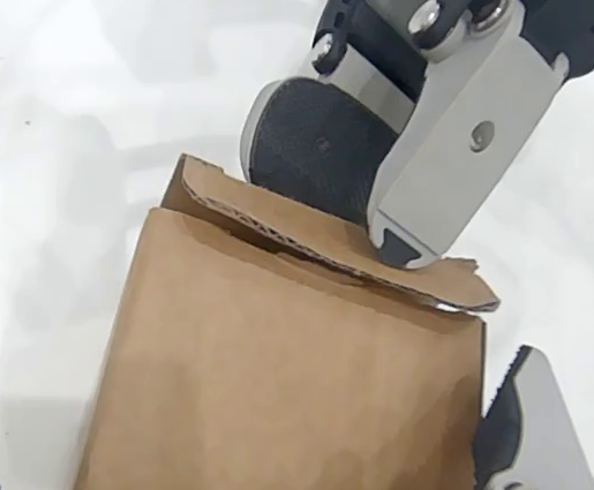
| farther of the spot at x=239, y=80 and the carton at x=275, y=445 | the spot at x=239, y=80 |
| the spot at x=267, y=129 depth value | 14.4 cm |
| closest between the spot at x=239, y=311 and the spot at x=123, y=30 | the spot at x=239, y=311 |
